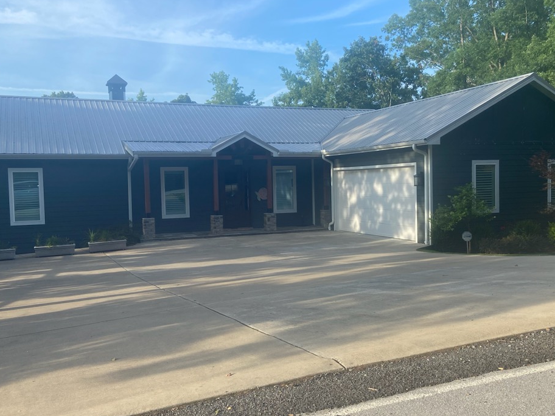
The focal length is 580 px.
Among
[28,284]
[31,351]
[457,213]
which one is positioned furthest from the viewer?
[457,213]

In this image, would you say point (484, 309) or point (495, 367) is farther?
point (484, 309)

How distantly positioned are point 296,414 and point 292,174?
57.8 ft

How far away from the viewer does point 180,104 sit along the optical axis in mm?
24905

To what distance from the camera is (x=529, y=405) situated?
4.50 metres

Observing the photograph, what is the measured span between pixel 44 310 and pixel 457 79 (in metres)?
29.2

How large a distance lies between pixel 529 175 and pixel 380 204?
4.47 metres

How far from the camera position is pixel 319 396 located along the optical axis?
486cm

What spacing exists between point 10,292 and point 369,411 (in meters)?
8.35

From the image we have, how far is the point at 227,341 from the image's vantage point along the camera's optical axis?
6.64 metres

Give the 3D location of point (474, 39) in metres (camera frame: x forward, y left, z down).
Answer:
(33.35, -11.31, -9.63)

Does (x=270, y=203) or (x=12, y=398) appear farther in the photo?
(x=270, y=203)

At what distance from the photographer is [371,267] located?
39.8 feet

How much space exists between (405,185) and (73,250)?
31.8 ft

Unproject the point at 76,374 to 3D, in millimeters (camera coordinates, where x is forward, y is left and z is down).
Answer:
(5751, 1965, 1629)

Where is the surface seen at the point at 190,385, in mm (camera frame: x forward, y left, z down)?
(5289, 783, 1605)

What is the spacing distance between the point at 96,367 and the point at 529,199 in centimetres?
1468

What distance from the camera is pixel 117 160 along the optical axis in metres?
19.2

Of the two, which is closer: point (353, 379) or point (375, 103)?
point (353, 379)

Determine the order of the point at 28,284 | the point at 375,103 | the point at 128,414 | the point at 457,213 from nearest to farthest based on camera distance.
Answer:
1. the point at 128,414
2. the point at 28,284
3. the point at 457,213
4. the point at 375,103

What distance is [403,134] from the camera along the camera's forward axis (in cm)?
1715

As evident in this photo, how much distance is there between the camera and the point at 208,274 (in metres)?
11.8

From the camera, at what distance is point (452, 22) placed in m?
35.2
